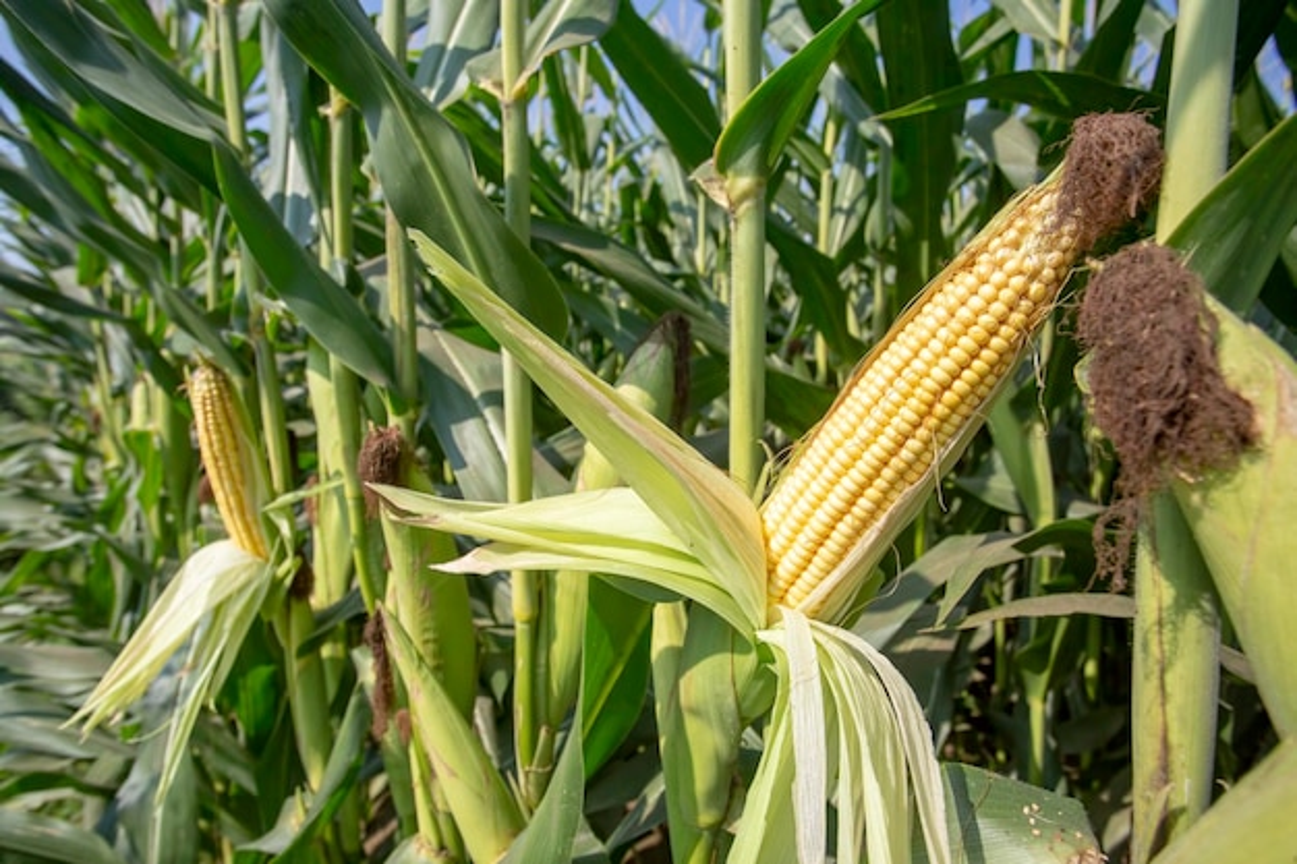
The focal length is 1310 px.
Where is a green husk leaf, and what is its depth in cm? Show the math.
Pixel: (635, 446)
Edge pixels: (415, 235), (763, 579)
Apparent span = sqrt((763 - 415)^2 + (579 - 235)^2) = 489 px
Physical span ≈ 17.8 cm
Depth = focal length * physical span / apparent span = 1310 * 17.8 / 489 = 47.7 cm
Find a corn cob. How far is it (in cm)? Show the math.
Pixel: (939, 369)
Edge pixels: (769, 601), (1138, 121)
Apparent span = sqrt((1138 - 769)^2 + (601 - 121)^2) = 605 px
Physical span ≈ 21.6 cm
Depth = focal length * physical span / apparent span = 1310 * 21.6 / 605 = 46.8 cm
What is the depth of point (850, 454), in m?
0.48
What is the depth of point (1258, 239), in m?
0.41
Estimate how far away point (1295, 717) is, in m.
0.39
